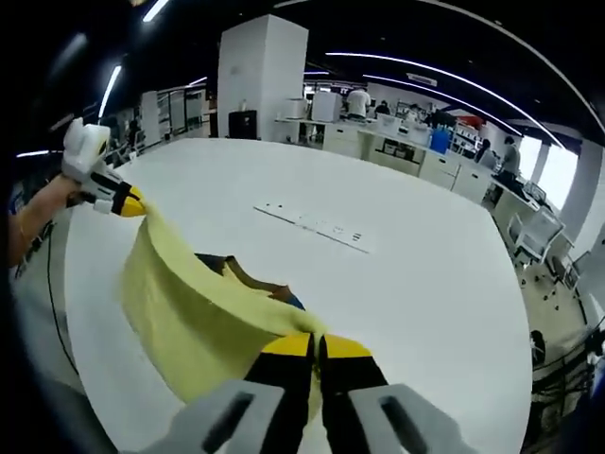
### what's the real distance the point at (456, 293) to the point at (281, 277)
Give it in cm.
32.1 centimetres

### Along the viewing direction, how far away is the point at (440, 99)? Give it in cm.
391.2 centimetres

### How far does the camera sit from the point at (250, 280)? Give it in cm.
29.5 centimetres

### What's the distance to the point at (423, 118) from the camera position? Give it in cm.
443.0 centimetres

